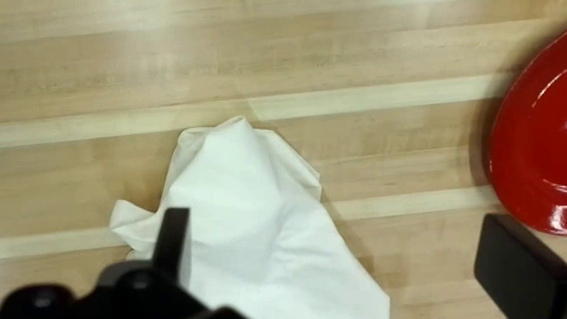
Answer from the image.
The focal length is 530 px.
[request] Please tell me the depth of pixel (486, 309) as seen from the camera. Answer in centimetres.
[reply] approx. 69.9 cm
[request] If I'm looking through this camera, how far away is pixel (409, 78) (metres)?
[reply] approx. 0.556 m
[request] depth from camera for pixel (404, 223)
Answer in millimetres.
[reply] approx. 629 mm
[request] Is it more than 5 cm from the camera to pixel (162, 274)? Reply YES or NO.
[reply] YES
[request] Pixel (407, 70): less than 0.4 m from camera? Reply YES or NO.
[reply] NO
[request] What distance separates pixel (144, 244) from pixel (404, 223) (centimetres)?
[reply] approx. 30.0 cm
